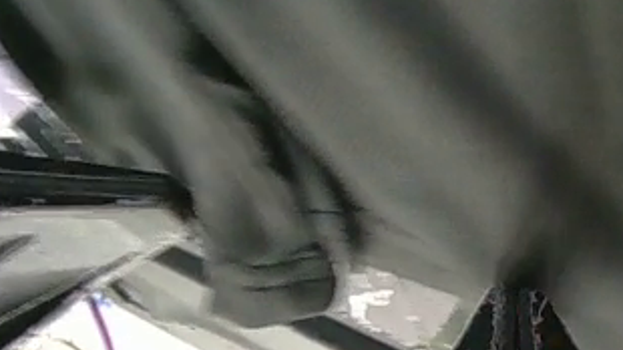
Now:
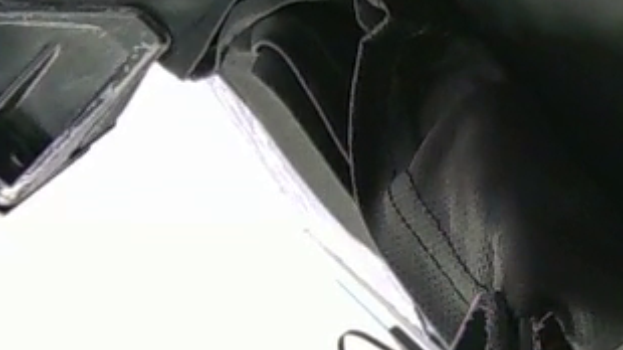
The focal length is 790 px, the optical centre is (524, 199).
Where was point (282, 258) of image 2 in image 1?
out of view
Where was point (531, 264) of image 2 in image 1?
moved
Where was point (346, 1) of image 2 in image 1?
out of view
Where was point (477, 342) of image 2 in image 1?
on the gripper
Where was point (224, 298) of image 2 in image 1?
out of view
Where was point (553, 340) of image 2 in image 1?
on the gripper
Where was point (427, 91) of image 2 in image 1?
out of view
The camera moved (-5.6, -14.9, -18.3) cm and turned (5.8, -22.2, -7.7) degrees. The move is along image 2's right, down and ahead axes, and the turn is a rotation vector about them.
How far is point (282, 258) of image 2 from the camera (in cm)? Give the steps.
In image 1: out of view, so can't triangulate
Depth: about 92.2 cm
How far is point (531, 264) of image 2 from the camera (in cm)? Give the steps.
In image 1: it moved, so can't triangulate
Depth: about 15.5 cm
